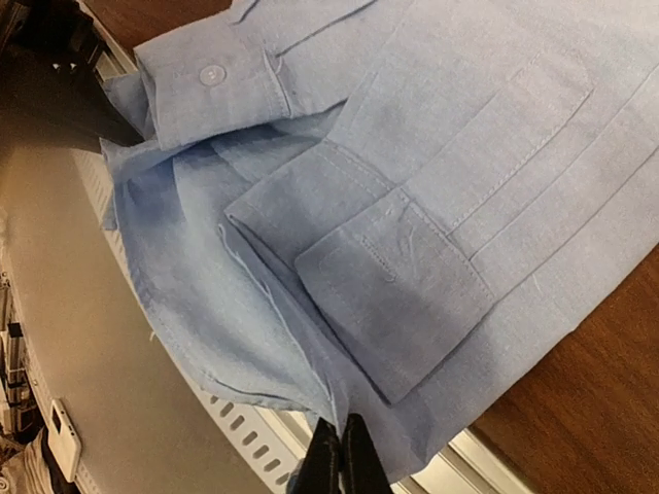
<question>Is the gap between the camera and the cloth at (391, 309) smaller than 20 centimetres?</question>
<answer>Yep.</answer>
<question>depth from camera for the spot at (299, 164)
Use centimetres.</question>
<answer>About 13.9 centimetres from the camera.</answer>
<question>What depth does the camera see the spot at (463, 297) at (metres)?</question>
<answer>That's 0.126 metres.</answer>
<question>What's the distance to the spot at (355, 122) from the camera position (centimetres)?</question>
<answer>I'd estimate 13.8 centimetres.</answer>
